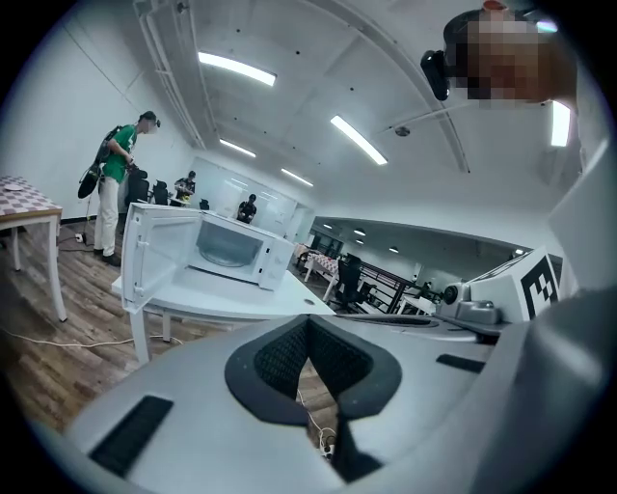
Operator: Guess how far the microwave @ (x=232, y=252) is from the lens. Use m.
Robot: 0.82 m
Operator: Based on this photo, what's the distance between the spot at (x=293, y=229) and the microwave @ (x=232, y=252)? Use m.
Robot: 5.34 m
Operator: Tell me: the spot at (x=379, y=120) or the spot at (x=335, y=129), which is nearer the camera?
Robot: the spot at (x=379, y=120)
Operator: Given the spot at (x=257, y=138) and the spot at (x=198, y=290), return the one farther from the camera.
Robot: the spot at (x=257, y=138)
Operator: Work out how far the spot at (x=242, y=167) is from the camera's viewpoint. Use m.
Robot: 4.97 m
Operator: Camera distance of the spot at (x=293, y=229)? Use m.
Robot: 6.11 m
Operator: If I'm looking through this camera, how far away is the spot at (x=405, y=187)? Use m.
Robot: 3.05 m
